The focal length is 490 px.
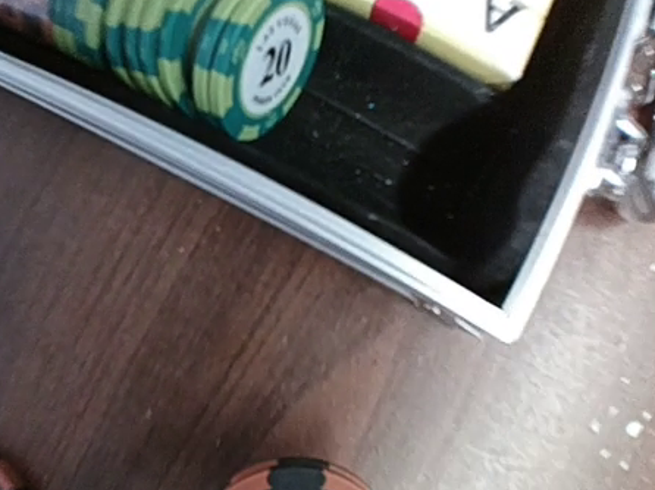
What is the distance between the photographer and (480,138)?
4.52 inches

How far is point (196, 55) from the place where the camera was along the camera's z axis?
0.089m

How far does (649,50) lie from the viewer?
0.141 meters

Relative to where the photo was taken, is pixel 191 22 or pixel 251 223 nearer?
pixel 191 22

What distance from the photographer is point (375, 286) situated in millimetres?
125

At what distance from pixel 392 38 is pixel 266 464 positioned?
100 millimetres

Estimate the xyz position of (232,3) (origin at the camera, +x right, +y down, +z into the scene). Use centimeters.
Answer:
(-1.7, -4.6, 8.6)

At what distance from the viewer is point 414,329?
0.125m

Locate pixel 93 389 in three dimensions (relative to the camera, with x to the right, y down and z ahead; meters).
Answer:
(-0.062, 0.038, 0.118)

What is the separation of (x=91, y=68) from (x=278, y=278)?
0.069 metres

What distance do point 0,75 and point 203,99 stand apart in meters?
0.053

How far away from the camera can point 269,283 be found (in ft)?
0.406

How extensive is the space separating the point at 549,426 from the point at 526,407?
1.0 cm

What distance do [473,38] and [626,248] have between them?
0.077m

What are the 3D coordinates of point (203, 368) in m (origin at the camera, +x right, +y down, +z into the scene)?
(-0.032, 0.031, 0.120)

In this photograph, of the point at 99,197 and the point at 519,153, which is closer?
the point at 519,153

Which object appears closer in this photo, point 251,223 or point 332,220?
point 332,220

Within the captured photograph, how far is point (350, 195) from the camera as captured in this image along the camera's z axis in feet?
0.365

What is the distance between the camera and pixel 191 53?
9.1 centimetres

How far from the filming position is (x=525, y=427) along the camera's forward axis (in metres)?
0.123
